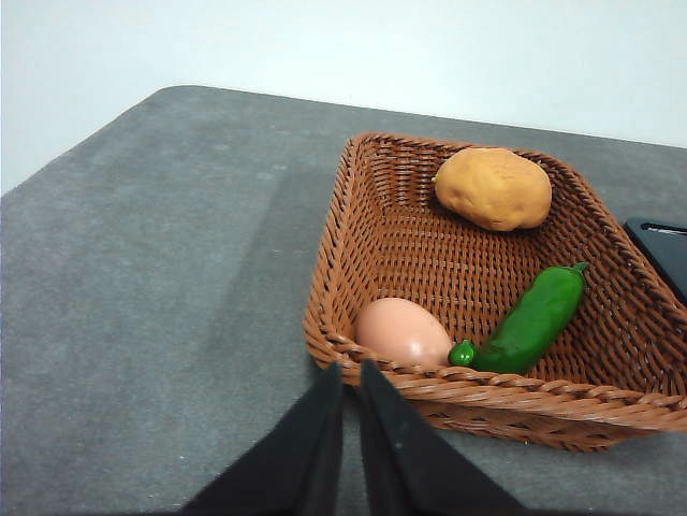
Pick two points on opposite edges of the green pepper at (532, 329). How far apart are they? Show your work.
Physical span ~ 3.0 cm
Opposite edges: (513, 307), (547, 347)
Span in the image = sqrt((547 - 513)**2 + (347 - 307)**2) = 52 px
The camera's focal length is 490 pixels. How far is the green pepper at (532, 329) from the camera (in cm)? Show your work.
Depth = focal length * physical span / span in the image = 490 * 3.0 / 52 = 28.3 cm
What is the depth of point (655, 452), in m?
0.26
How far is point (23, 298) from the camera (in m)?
0.30
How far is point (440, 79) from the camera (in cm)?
68.0
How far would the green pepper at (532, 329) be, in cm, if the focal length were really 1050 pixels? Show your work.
Depth = focal length * physical span / span in the image = 1050 * 3.0 / 52 = 60.6 cm
